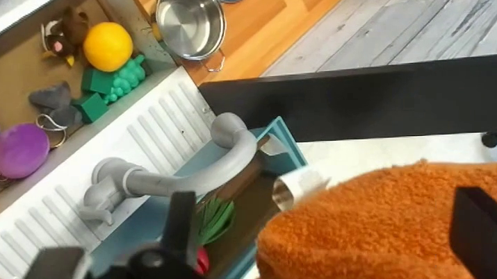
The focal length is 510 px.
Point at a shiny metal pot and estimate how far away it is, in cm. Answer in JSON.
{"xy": [190, 18], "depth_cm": 62.8}
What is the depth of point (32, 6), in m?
0.542
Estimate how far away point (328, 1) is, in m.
0.773
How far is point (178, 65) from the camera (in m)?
0.635
